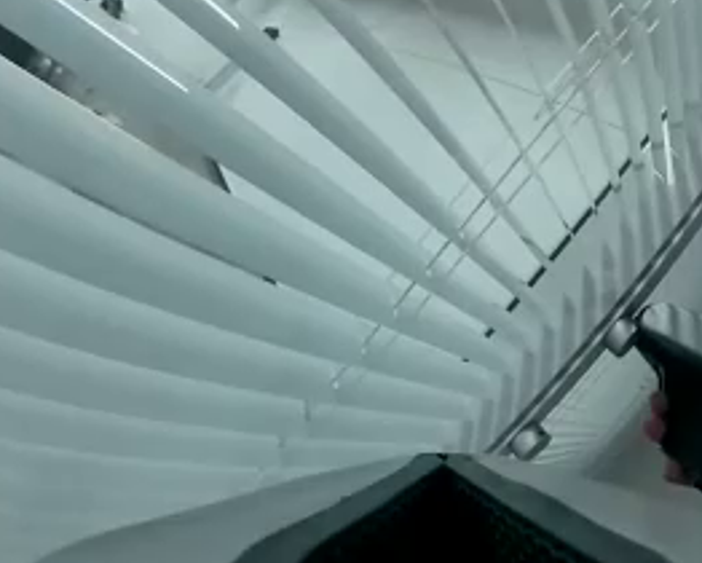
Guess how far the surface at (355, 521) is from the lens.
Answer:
0.073 m
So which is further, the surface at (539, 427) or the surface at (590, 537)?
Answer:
the surface at (539, 427)
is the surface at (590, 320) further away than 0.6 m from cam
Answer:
no
